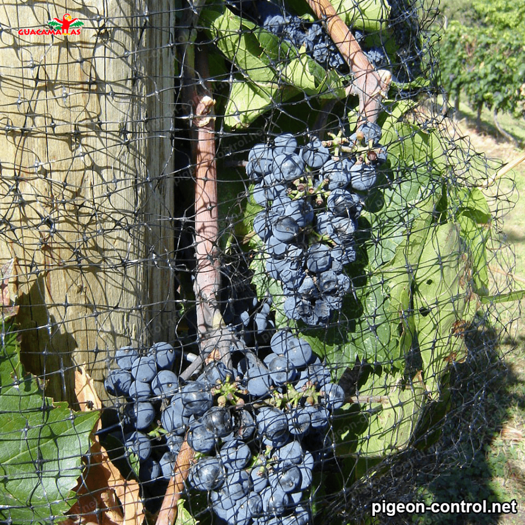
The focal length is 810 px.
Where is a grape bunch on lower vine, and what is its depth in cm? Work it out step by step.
Pixel: (311, 215)
Edges: (301, 319), (321, 143)
Size in pixels = √((321 - 301)² + (319 - 143)²) = 177 px
Actual size ≈ 8.9 cm
Distance = focal length · actual size / size in pixels = 810 · 8.9 / 177 = 40.7 cm
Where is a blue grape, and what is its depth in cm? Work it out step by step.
Pixel: (206, 474)
Edges: (188, 481), (223, 468)
Size in pixels = √((223 - 188)² + (481 - 468)²) = 37 px
Actual size ≈ 1.8 cm
Distance = focal length · actual size / size in pixels = 810 · 1.8 / 37 = 39.4 cm
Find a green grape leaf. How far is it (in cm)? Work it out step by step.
Pixel: (442, 303)
Edges: (436, 397), (446, 224)
Size in pixels = √((446 - 436)² + (397 - 224)²) = 173 px
Actual size ≈ 9.6 cm
Distance = focal length · actual size / size in pixels = 810 · 9.6 / 173 = 44.9 cm
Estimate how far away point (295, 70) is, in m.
0.420
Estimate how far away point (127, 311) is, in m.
0.412
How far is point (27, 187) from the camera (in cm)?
37.9
